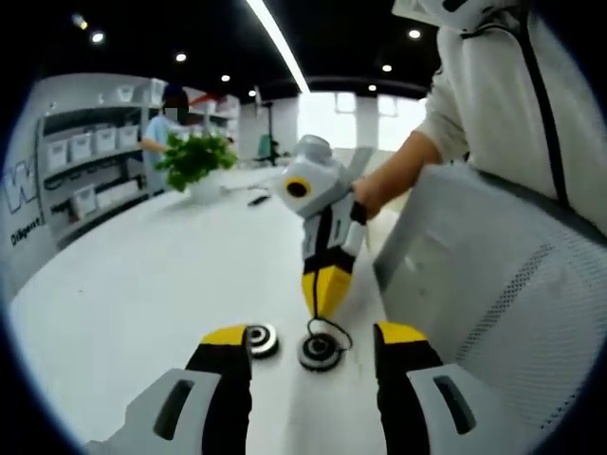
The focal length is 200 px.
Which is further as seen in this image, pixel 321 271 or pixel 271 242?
pixel 271 242

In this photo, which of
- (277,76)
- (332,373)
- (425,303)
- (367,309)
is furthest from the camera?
(277,76)

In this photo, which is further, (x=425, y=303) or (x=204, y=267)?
(x=204, y=267)

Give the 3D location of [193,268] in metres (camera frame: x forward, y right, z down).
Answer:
(0.320, -0.212, 0.067)

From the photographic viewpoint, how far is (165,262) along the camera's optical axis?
33.7 centimetres

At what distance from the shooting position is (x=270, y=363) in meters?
0.169

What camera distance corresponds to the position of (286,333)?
207 mm

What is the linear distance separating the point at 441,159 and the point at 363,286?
10.68 inches

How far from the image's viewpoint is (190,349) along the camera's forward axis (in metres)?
0.171

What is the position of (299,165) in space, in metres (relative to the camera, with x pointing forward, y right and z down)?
(0.205, -0.011, -0.070)

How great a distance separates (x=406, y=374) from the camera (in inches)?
2.14

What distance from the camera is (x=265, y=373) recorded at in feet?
0.518

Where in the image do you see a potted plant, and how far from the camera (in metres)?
[195, 156], 0.652 metres

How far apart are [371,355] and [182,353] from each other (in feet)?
0.678

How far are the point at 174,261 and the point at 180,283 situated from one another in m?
0.093

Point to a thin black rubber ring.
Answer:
[343, 331]

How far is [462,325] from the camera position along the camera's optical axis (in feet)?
0.459

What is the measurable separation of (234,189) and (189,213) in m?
0.363

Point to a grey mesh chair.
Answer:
(493, 284)

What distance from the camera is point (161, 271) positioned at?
1.002ft
